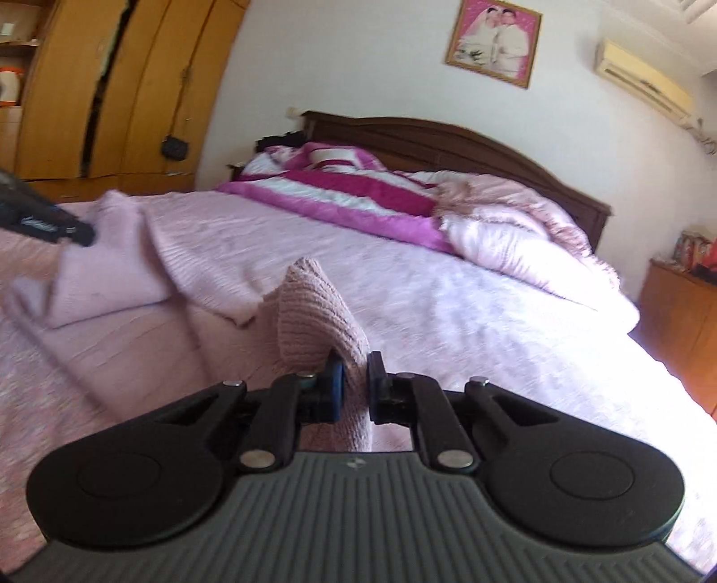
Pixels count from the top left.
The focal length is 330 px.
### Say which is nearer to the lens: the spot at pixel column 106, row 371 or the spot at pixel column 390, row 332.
the spot at pixel column 106, row 371

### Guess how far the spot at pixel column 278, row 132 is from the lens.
2.30m

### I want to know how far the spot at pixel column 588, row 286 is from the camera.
1.08m

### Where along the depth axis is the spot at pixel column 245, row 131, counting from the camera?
2.38m

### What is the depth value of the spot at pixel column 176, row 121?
2.11m

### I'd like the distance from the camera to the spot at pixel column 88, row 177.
1.52m

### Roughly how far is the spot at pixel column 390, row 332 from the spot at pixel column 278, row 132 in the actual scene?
2.31m

